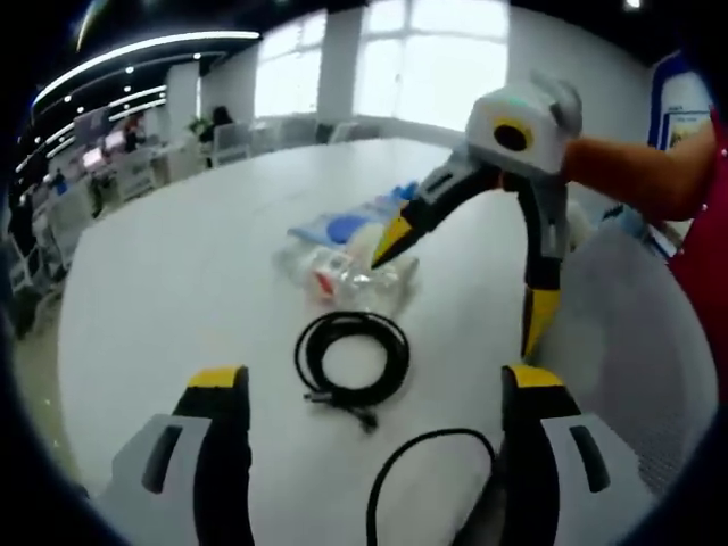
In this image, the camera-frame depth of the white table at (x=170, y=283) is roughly 27.2 cm.
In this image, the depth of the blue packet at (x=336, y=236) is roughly 39.5 cm.
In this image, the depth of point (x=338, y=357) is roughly 22.9 cm.
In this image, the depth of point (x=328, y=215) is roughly 46.5 cm.
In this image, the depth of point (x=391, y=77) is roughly 217.5 cm.
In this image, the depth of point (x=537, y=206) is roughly 14.7 cm.
